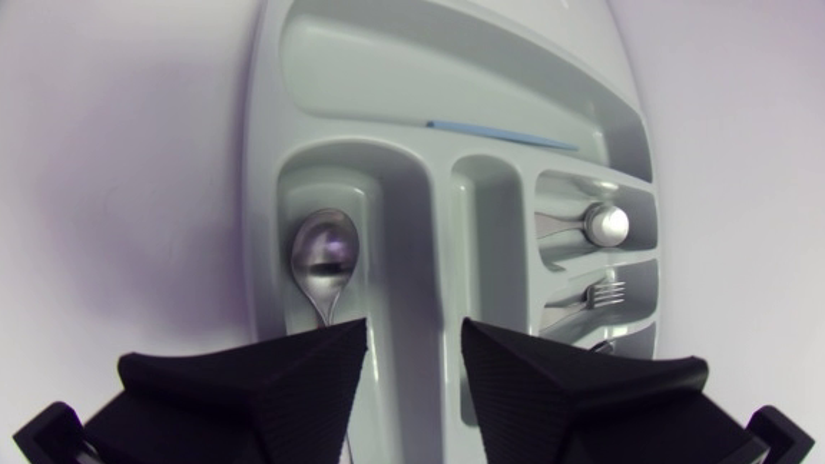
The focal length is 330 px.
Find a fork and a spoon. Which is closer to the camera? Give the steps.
Fork: pixel (605, 294), depth ~ 28.1 cm
Spoon: pixel (324, 248), depth ~ 12.7 cm
Comparison: 12.7 < 28.1
Answer: spoon
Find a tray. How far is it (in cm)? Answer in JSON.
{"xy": [371, 66], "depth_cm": 15.2}
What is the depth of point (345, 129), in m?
0.107
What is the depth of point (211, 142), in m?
0.111
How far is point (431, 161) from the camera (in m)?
0.123
